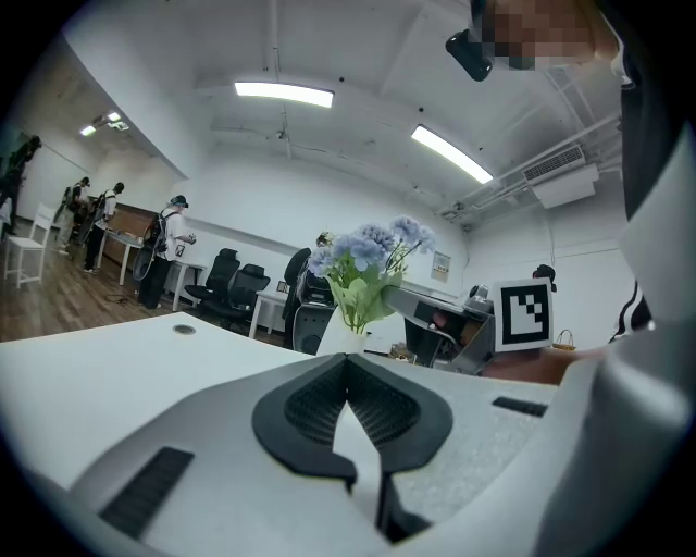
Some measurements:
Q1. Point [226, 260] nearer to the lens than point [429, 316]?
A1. no

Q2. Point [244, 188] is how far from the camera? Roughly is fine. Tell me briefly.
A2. Looking through the camera, point [244, 188] is about 2.4 metres away.

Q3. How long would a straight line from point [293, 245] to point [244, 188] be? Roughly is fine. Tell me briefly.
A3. The distance from point [293, 245] to point [244, 188] is 1.4 metres.

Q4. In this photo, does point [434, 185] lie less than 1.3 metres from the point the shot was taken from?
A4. no

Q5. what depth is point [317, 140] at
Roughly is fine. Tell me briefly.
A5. Looking through the camera, point [317, 140] is about 2.3 metres away.

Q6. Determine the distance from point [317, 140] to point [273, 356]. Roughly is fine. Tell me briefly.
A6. Straight-line distance, point [317, 140] to point [273, 356]: 3.1 metres.

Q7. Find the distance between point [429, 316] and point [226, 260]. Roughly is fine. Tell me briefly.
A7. Measured in 3D, the distance from point [429, 316] to point [226, 260] is 2.9 metres.

